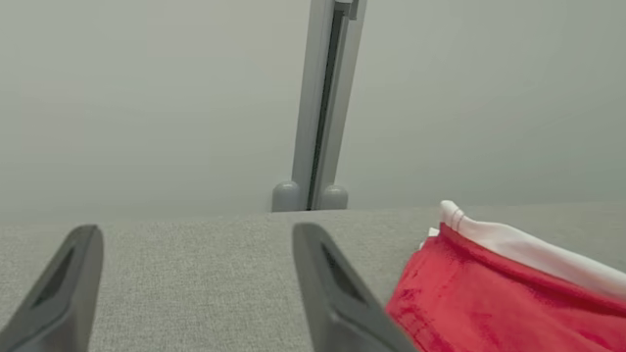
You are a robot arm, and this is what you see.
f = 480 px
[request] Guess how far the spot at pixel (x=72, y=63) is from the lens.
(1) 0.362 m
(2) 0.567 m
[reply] (2) 0.567 m
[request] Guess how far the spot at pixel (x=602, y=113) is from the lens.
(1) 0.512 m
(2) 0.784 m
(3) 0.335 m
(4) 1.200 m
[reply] (2) 0.784 m
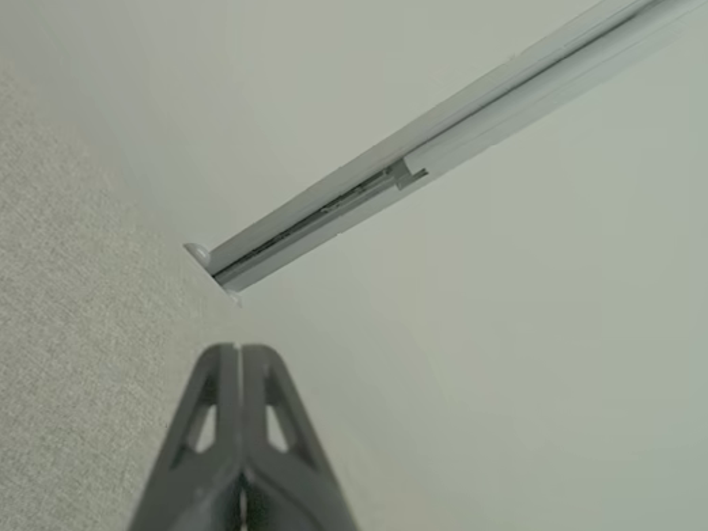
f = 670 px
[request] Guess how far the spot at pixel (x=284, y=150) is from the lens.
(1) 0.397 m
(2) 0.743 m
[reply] (2) 0.743 m
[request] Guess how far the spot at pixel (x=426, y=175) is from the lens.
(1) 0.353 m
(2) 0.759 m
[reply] (2) 0.759 m
